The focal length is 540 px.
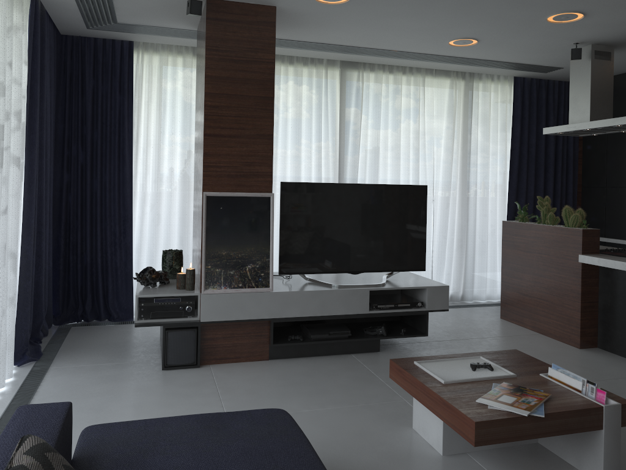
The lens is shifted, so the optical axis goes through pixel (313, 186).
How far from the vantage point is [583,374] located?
3728 mm

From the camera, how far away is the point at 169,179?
514cm

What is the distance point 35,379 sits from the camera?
3428 millimetres

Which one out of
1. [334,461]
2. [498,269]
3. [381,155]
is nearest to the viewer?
[334,461]

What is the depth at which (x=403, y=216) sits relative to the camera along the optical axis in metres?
4.36

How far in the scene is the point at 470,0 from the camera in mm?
3685

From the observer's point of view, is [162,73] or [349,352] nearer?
[349,352]

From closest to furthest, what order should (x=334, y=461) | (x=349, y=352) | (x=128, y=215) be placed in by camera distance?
(x=334, y=461)
(x=349, y=352)
(x=128, y=215)

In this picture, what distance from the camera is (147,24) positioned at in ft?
14.5

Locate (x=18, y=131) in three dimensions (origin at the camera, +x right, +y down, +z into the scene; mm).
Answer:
(-1860, -346, 3413)

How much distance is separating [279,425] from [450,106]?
178 inches

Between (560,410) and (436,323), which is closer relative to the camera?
(560,410)

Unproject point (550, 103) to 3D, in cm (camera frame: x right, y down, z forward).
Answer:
(276, -96, 627)

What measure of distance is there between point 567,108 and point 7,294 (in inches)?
234

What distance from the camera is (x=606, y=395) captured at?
96.6 inches

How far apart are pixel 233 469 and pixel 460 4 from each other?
3243 mm

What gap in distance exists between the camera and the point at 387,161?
576 cm

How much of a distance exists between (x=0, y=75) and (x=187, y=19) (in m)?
1.63

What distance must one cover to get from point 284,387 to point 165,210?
2.39 metres

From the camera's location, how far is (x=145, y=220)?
201 inches

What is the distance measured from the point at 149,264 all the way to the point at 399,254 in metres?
2.37

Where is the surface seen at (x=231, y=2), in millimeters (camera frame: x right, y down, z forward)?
(-570, -1299, 3803)

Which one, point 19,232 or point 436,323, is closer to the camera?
point 19,232
